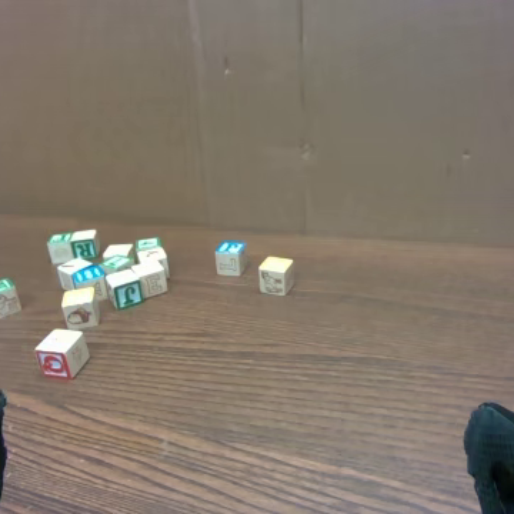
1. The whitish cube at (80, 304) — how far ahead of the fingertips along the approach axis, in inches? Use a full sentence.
The approach depth from the fingertips to the whitish cube at (80, 304) is about 12.8 inches.
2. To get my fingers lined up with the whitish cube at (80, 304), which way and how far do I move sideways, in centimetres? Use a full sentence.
To line the gripper up with the whitish cube at (80, 304), it needs to move 16.6 centimetres left.
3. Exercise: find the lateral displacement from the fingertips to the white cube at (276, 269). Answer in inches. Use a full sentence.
In the left-right direction, the white cube at (276, 269) is displaced from the claw by 1.2 inches right.
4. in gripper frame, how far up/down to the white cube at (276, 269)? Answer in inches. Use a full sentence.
The TCP, moving up or down in the gripper frame to center on the white cube at (276, 269), needs to go 5.8 inches down.
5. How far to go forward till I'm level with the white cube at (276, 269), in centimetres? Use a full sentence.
Ignoring sideways offset, the white cube at (276, 269) is ahead of the fingertips along the gripper's axis by 37.0 centimetres.
